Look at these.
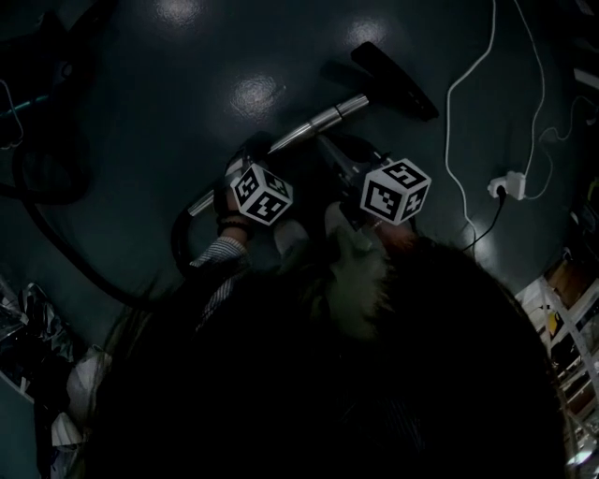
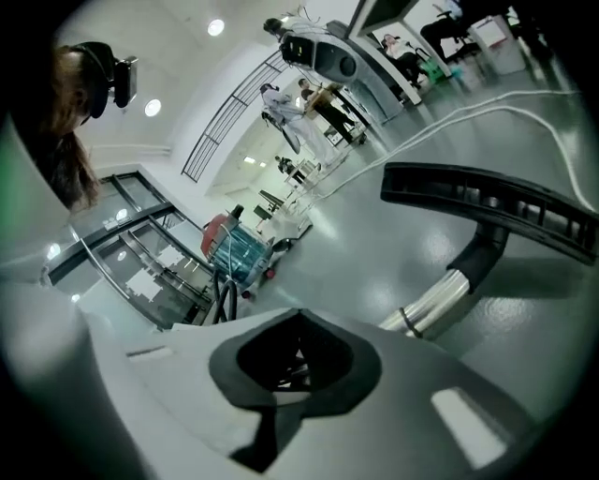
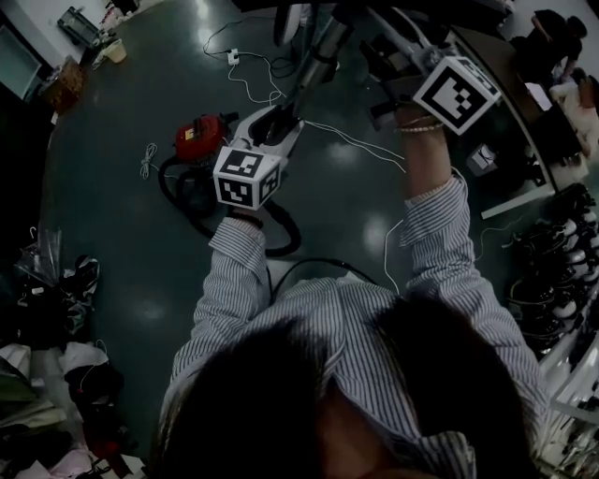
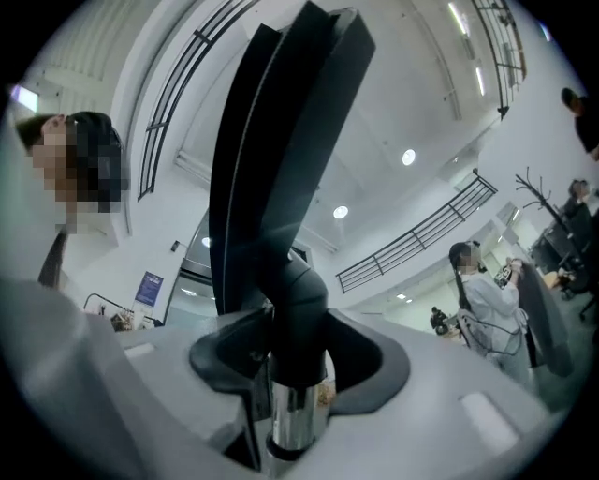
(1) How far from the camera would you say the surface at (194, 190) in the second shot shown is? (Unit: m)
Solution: From the lens, the surface at (194, 190) in the second shot shown is about 4.12 meters away.
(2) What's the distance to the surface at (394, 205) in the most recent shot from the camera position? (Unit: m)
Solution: The z-distance from the camera to the surface at (394, 205) in the most recent shot is 4.93 meters.
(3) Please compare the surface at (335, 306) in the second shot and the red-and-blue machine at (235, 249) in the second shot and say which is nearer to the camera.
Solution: Weighing the surface at (335, 306) in the second shot against the red-and-blue machine at (235, 249) in the second shot for camera distance, the nearer is the surface at (335, 306) in the second shot.
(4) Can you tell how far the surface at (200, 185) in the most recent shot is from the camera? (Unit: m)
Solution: In camera coordinates, the surface at (200, 185) in the most recent shot has a depth of 2.96 meters.
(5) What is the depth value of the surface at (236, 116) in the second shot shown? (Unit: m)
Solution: Relative to the camera, the surface at (236, 116) in the second shot shown sits at a depth of 3.43 meters.
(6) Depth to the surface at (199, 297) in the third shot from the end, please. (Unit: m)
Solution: In camera coordinates, the surface at (199, 297) in the third shot from the end has a depth of 2.31 meters.
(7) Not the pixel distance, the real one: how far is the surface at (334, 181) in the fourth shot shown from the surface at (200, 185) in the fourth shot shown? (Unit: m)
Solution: The straight-line distance between the surface at (334, 181) in the fourth shot shown and the surface at (200, 185) in the fourth shot shown is 4.24 meters.
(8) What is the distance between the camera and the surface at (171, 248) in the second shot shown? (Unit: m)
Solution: In camera coordinates, the surface at (171, 248) in the second shot shown has a depth of 2.50 meters.
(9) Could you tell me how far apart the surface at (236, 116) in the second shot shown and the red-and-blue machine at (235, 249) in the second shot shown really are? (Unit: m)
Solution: The direct distance between the surface at (236, 116) in the second shot shown and the red-and-blue machine at (235, 249) in the second shot shown works out to 5.11 meters.
